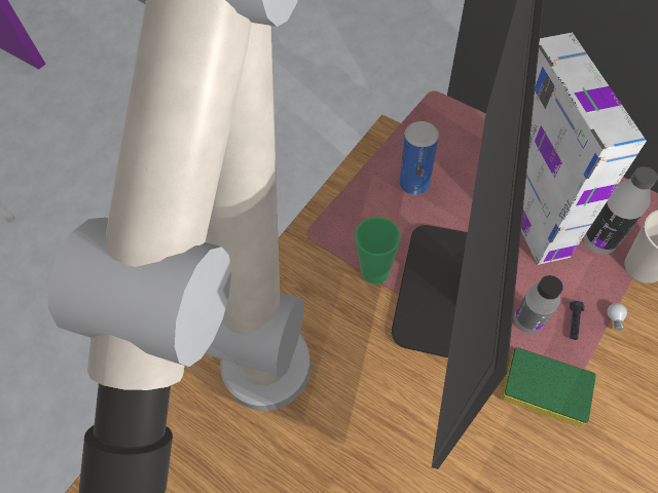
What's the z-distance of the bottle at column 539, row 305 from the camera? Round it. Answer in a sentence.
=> The camera is separated from the bottle at column 539, row 305 by 77 centimetres.
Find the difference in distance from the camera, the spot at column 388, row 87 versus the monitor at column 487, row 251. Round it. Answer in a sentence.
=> The spot at column 388, row 87 is farther from the camera than the monitor at column 487, row 251 by 156 centimetres.
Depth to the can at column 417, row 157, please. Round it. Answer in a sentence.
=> The distance from the camera to the can at column 417, row 157 is 89 centimetres.
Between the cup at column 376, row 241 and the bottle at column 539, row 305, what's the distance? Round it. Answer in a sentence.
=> The direct distance between the cup at column 376, row 241 and the bottle at column 539, row 305 works out to 25 centimetres.
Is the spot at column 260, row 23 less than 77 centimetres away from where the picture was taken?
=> yes
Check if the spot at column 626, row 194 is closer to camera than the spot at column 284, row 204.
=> yes
